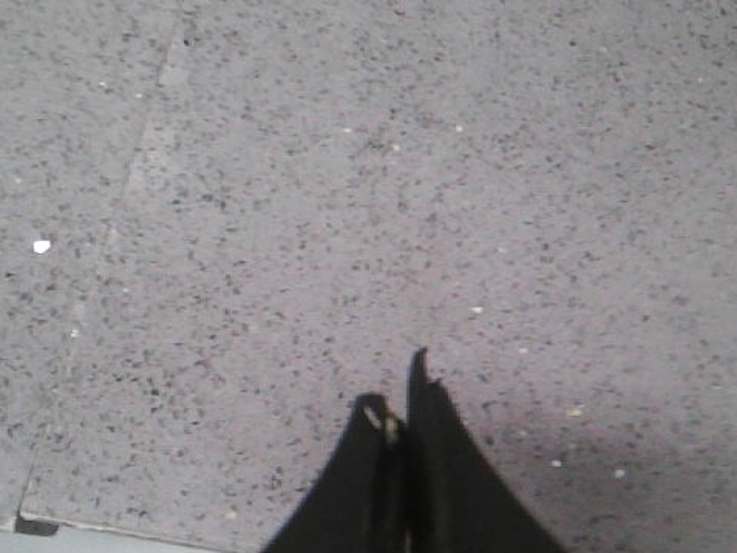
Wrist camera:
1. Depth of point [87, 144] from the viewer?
273 mm
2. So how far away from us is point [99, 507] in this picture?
233 mm
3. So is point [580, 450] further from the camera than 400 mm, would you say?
No
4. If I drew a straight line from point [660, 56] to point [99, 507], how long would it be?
260 mm
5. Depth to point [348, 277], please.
261 mm
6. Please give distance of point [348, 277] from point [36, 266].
103 mm
